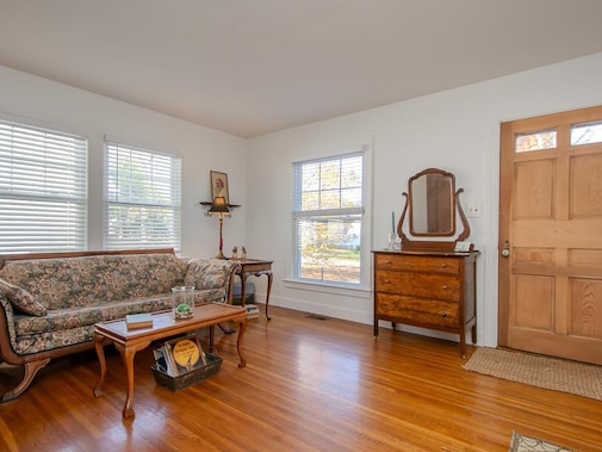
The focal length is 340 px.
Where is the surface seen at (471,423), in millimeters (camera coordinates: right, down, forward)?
(983, 1140, 1930)

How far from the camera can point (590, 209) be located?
2.79m

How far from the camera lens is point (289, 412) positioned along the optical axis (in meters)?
2.07

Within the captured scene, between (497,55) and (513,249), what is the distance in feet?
5.61

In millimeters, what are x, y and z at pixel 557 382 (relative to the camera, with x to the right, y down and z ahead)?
(1879, 1145, 2446)

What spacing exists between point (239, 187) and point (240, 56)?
264cm

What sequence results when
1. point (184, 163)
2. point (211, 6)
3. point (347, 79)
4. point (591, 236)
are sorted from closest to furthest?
point (211, 6) → point (591, 236) → point (347, 79) → point (184, 163)

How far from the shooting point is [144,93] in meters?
3.79

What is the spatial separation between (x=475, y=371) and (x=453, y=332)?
1.25 feet

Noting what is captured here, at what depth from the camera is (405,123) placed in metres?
3.86

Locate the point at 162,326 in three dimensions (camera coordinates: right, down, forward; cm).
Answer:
(-92, 67, 230)

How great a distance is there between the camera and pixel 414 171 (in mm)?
3791

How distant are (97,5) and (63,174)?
6.26 feet

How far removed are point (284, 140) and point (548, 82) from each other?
3.18m

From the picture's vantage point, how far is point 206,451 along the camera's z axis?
170 centimetres

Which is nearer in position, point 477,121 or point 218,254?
point 477,121

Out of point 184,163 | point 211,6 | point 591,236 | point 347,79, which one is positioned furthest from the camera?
point 184,163

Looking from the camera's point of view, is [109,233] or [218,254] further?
[218,254]

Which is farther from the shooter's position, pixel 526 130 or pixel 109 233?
pixel 109 233

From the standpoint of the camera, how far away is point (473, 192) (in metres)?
3.39

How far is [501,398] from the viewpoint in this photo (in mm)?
2225

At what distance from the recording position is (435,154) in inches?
144

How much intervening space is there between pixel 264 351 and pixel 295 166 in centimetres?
273
